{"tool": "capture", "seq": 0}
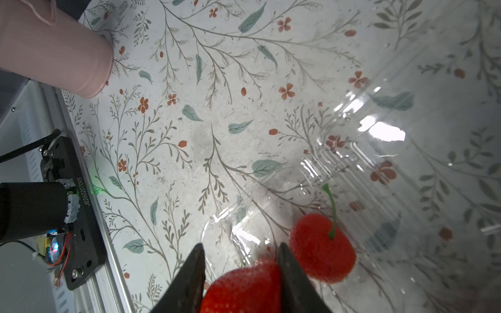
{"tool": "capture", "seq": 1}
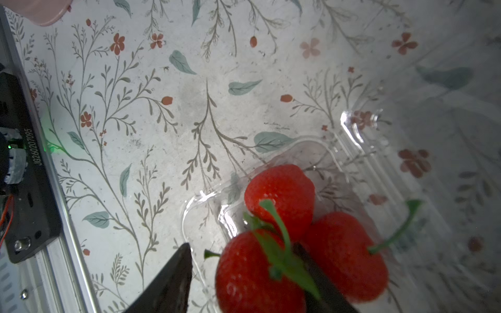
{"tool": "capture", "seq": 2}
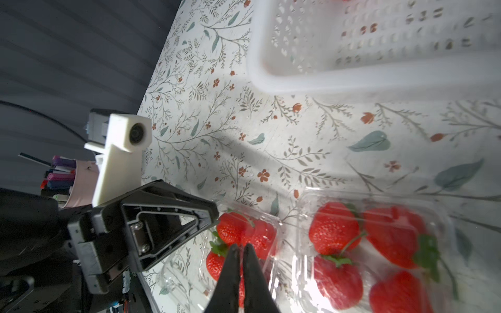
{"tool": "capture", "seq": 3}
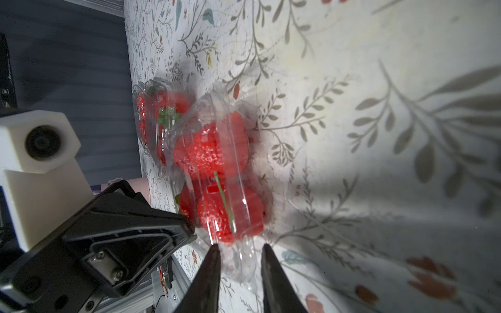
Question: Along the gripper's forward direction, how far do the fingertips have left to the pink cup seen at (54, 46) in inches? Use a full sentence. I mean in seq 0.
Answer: Along the tool axis, the pink cup seen at (54, 46) sits beyond the tool tip by 6.6 in.

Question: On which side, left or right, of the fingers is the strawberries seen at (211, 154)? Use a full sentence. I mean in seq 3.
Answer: With respect to the fingers, the strawberries seen at (211, 154) are located on the left.

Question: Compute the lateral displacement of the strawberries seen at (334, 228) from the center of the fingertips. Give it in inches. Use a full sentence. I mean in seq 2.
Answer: In the left-right direction, the strawberries seen at (334, 228) are displaced from the claw by 3.0 in right.

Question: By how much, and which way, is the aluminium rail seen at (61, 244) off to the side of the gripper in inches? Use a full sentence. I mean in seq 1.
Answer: The lateral offset of the aluminium rail seen at (61, 244) from the gripper fingertips is 7.2 in left.

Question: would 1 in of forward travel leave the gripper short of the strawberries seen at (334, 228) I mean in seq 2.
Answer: yes

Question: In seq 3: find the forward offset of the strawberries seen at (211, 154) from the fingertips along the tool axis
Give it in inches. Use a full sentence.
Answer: The gripper's remaining advance to be level with the strawberries seen at (211, 154) is 1.2 in.

